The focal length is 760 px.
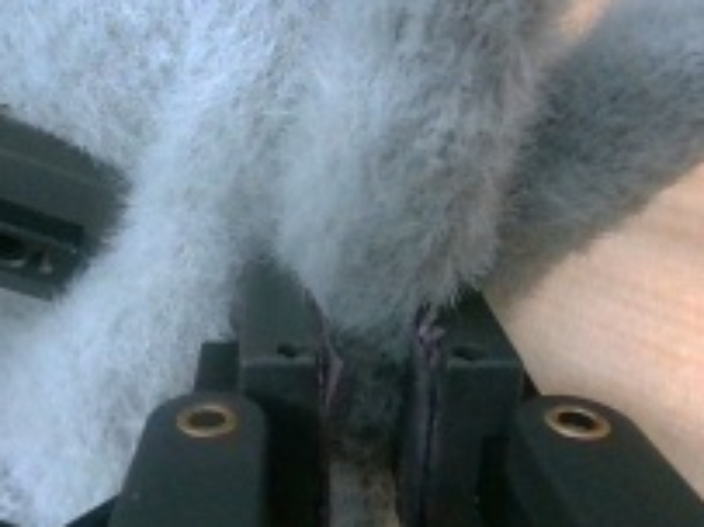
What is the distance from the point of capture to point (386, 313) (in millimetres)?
93

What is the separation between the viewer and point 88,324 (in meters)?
0.105

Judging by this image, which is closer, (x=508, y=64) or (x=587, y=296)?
(x=508, y=64)

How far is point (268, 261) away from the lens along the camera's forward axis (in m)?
0.100

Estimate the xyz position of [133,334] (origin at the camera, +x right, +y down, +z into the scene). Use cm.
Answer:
(-3.1, 1.0, 10.2)

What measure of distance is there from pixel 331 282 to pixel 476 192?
0.020 m

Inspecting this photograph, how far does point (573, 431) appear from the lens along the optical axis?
0.238 feet

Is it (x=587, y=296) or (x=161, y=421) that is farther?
(x=587, y=296)

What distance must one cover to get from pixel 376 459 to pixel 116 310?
0.131 ft

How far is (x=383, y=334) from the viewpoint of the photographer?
0.306 ft

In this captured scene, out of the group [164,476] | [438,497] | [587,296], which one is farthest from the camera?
[587,296]

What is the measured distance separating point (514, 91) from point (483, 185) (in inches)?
0.44

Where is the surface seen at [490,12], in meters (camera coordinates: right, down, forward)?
(0.014, -0.027, 0.082)

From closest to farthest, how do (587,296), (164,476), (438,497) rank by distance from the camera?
(164,476) → (438,497) → (587,296)

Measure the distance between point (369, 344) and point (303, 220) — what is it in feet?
0.058

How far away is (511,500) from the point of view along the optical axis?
0.242 feet

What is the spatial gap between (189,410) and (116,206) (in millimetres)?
40

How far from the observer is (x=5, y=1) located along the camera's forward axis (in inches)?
4.38

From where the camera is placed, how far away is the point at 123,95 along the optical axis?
10.3 centimetres

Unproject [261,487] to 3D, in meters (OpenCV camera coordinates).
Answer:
(-0.008, 0.018, 0.061)

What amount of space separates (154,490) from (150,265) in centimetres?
4.3

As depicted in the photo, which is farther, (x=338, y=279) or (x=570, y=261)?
(x=570, y=261)

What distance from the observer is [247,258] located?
0.328 ft
